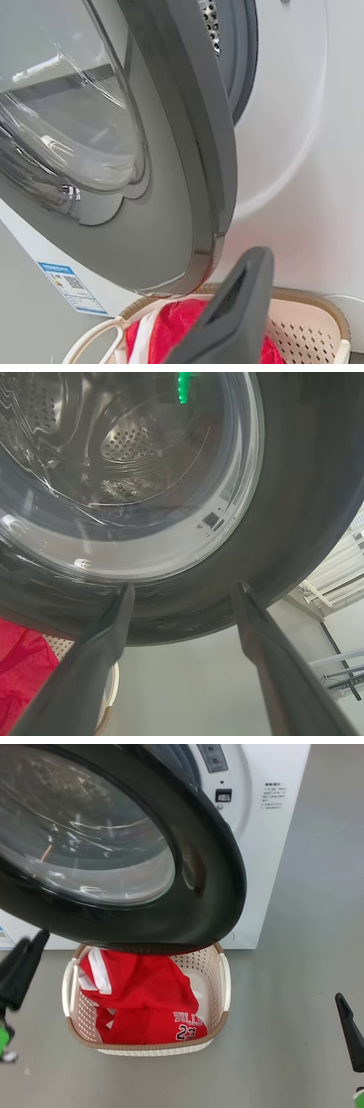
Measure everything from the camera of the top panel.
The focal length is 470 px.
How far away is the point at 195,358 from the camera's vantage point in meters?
0.079

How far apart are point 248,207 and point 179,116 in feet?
0.710

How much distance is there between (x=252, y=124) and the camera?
46.0cm

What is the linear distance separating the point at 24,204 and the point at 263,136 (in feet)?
0.912

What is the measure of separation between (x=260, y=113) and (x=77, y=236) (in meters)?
0.239

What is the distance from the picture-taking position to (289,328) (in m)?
0.558

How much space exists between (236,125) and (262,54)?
3.24 inches

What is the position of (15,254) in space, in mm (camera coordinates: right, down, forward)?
(-348, 164, 1189)

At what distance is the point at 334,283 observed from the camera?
502 millimetres

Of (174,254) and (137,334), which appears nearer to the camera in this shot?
(174,254)

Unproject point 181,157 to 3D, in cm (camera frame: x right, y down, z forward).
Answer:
(0.0, -1.6, 33.6)

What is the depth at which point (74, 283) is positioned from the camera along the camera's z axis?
80.9 cm

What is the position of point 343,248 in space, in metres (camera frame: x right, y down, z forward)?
(0.160, 0.069, 0.465)

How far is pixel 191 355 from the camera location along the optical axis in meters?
0.079

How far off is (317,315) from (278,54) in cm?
29.3

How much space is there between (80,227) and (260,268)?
1.519ft

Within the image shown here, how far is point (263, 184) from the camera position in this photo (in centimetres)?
48.8

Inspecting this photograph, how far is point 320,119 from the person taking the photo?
391mm

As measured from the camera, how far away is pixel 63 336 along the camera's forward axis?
887mm
